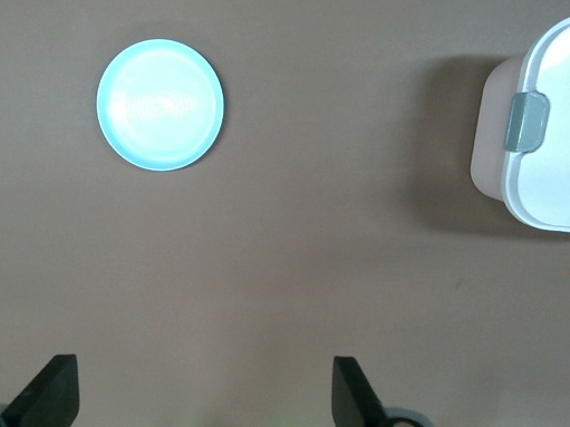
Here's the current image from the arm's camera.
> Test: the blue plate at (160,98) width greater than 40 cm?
nope
